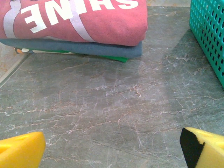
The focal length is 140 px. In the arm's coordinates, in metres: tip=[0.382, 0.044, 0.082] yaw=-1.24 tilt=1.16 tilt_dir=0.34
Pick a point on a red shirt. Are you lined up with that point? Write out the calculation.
Red shirt: pixel (87, 21)
Where the gripper would land, going straight down: (115, 159)
Error right in the picture ≈ -0.027 m
Error up in the picture ≈ 0.128 m
Picture right, in the arm's axes = (cos(yaw), sin(yaw)) = (cos(-1.24), sin(-1.24)) = (0.325, -0.946)
Picture up, in the arm's axes = (-sin(yaw), cos(yaw)) = (0.946, 0.325)
Move = error right · picture right + error up · picture up = -0.027 · (0.325, -0.946) + 0.128 · (0.946, 0.325) = (0.112, 0.067) m
New position = tip + move = (0.382, 0.044) + (0.112, 0.067) = (0.494, 0.111) m
Distance to move = √(0.112² + 0.067²) = 0.131 m
Lined up (within 0.02 m)? 0.131 ≥ 0.02, so no
